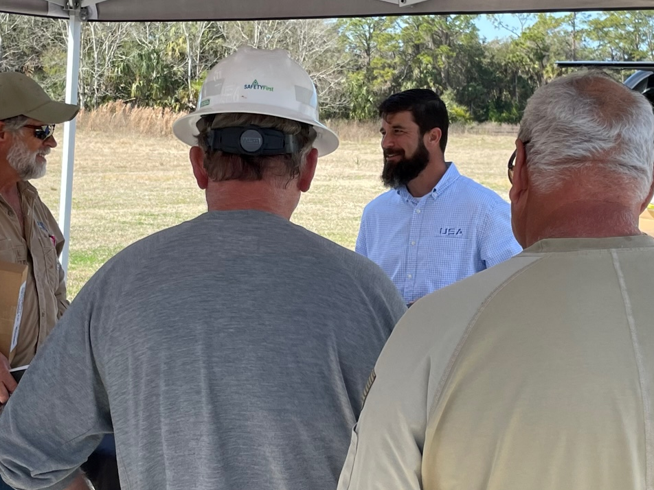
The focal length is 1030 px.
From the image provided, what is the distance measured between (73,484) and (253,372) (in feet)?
1.57

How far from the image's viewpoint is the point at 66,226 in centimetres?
506

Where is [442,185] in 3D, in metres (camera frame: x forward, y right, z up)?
(4.05, 0.45, 0.23)

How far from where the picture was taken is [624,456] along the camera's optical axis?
136 cm

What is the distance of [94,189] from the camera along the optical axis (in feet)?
65.8

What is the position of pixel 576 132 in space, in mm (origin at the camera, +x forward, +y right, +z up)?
(1496, 357, 162)

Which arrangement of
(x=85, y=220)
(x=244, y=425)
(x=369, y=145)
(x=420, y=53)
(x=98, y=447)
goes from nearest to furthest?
(x=244, y=425) → (x=98, y=447) → (x=85, y=220) → (x=369, y=145) → (x=420, y=53)

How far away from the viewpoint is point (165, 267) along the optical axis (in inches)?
66.0

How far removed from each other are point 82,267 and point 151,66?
65.3ft

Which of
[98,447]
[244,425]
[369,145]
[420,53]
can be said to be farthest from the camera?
[420,53]

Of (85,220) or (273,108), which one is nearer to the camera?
(273,108)

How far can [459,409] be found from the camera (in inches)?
55.0

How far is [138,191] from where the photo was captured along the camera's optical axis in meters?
20.2

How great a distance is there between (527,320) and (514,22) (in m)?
38.9

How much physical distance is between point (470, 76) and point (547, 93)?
35.3m

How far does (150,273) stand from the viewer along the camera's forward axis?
1.68 metres

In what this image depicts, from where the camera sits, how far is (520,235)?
1584mm

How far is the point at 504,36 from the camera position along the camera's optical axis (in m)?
37.6

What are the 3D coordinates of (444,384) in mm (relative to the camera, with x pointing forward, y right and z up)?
(1404, 158, -189)

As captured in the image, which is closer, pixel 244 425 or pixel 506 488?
pixel 506 488

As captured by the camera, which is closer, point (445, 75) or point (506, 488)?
point (506, 488)

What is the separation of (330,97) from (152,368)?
3111cm

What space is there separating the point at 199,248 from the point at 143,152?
23860mm
